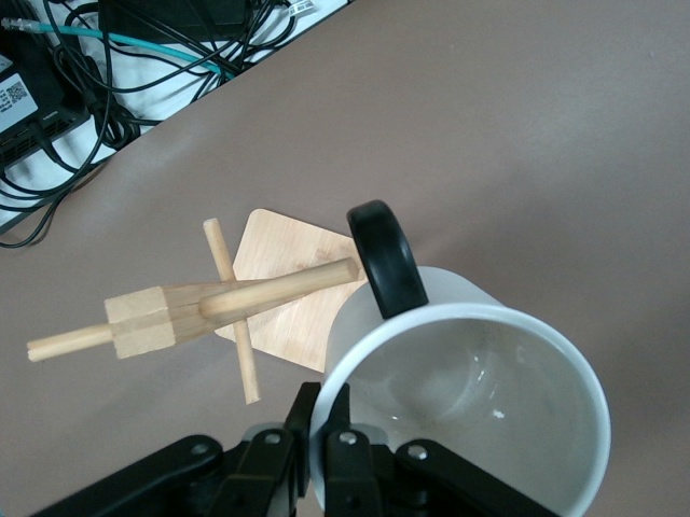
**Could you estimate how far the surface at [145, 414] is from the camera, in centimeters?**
Somewhere near 51.7 centimeters.

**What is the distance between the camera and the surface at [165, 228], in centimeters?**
About 52.2 centimeters.

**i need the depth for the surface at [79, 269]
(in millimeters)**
It's roughly 527 millimeters from the lens.

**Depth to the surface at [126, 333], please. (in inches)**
The depth is 6.2 inches.

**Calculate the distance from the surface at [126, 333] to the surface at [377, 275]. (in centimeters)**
It's about 9.9 centimeters.

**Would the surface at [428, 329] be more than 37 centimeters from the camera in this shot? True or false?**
false

